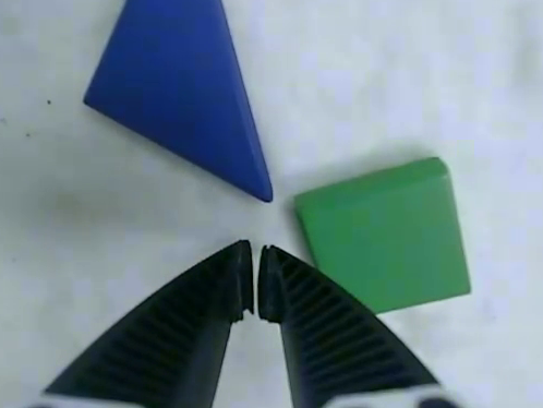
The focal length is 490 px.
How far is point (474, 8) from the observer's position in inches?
3.92

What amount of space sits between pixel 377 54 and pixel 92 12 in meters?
0.06

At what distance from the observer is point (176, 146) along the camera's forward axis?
4.31 inches

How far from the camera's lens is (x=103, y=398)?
8.1 cm

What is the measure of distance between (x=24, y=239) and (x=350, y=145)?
0.09 m

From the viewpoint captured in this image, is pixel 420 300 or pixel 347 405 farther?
pixel 420 300

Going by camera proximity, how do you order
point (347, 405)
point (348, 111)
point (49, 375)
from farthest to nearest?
point (49, 375)
point (348, 111)
point (347, 405)

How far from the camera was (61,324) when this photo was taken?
0.469 ft

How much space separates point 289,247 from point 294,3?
59 millimetres

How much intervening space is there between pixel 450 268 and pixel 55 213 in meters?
0.10

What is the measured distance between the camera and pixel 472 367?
0.14 m

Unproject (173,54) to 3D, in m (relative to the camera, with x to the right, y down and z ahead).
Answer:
(-0.020, -0.031, 0.101)

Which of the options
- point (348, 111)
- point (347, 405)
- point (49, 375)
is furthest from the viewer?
point (49, 375)

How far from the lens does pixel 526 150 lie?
11.2cm

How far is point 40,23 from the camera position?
10.7 cm

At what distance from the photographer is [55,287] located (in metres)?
0.14

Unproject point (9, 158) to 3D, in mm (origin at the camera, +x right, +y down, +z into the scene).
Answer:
(-64, -11, 122)

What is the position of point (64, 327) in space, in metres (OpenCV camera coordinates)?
(-0.059, 0.035, 0.143)

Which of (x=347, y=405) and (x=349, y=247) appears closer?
(x=347, y=405)

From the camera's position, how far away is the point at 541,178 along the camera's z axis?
0.11 m

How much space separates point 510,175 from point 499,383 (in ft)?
0.21

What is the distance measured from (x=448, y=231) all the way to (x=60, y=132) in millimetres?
94

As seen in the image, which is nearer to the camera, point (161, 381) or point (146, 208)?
point (161, 381)
